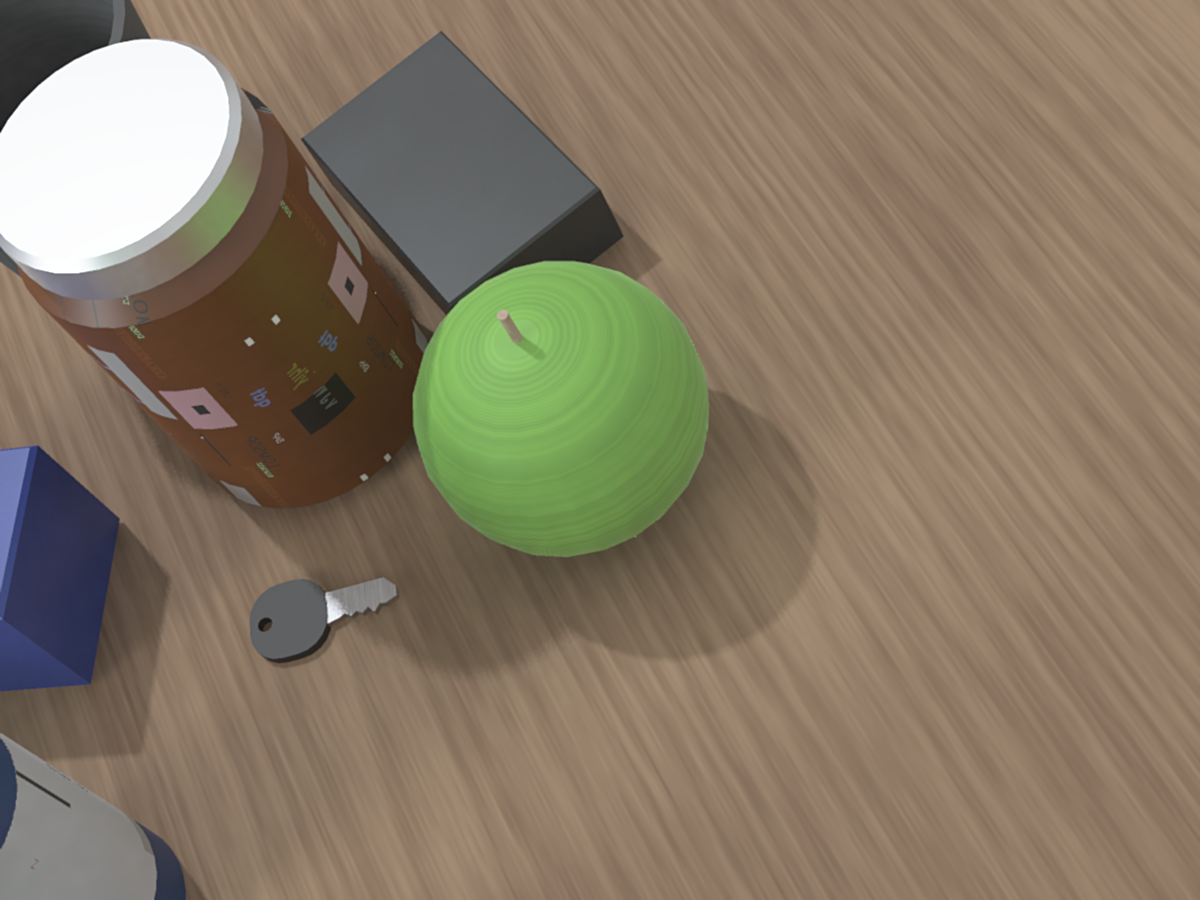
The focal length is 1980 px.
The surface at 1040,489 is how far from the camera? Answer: 0.457 metres
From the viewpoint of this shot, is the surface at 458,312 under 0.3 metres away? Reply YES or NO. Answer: NO
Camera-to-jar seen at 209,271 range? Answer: 0.430 metres
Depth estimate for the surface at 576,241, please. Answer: 0.515 metres
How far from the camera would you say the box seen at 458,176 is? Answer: 0.522 metres
